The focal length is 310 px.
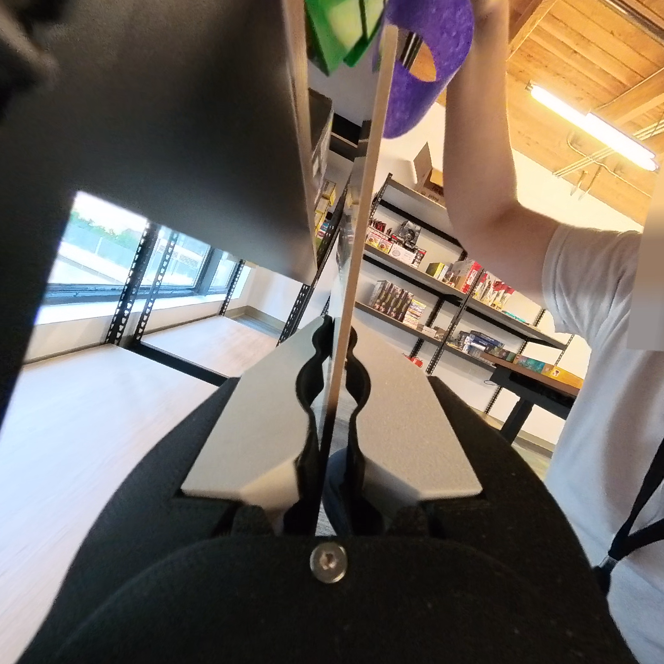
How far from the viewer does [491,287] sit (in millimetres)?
3218

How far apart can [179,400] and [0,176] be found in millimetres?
1108

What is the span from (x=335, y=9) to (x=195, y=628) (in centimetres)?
36.3

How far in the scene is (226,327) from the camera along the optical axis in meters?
2.216

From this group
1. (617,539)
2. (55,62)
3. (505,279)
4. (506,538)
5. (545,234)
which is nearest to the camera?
(55,62)

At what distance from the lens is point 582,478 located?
330mm

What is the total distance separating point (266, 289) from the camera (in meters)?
3.536

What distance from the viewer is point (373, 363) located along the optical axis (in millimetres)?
101

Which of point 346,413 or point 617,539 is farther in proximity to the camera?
point 346,413

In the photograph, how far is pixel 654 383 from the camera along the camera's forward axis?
0.292m

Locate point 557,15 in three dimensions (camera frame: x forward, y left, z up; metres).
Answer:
(2.650, -1.856, 2.610)

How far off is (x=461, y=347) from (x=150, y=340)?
2.827 m

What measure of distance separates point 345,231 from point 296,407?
2.73 inches

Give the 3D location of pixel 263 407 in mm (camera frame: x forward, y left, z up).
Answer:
(84, 19, -21)

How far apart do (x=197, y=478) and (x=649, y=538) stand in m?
0.393

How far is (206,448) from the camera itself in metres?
0.073

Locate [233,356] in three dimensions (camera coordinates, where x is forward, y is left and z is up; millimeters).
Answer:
(1672, 525, -132)

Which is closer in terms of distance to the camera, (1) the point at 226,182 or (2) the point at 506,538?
(2) the point at 506,538

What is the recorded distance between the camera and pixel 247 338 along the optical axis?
84.69 inches

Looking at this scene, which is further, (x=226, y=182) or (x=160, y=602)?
(x=226, y=182)

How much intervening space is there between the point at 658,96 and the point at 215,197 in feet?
13.490

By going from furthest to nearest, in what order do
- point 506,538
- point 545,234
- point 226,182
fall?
point 545,234 → point 226,182 → point 506,538

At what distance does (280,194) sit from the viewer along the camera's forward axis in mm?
134
